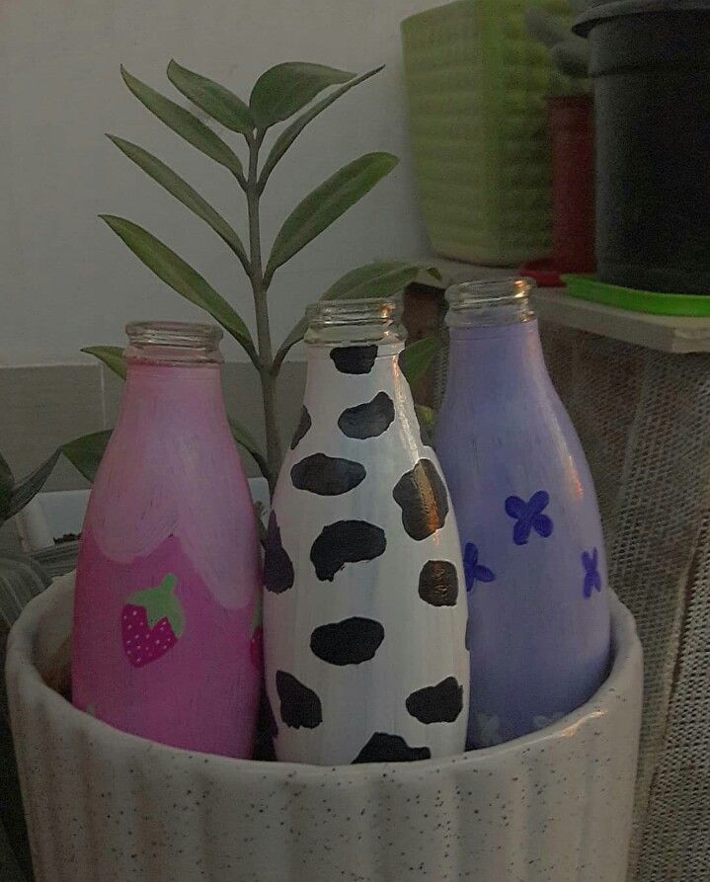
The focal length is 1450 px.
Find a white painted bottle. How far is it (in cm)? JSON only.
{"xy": [362, 564], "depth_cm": 46.1}
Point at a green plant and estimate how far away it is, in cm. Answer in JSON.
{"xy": [253, 180], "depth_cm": 60.0}
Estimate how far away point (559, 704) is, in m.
0.49
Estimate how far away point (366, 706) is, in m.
0.46
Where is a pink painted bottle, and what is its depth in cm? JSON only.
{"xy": [170, 559], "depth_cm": 47.4}
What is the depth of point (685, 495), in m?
0.66
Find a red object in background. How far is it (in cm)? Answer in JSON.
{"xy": [571, 190], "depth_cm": 79.0}
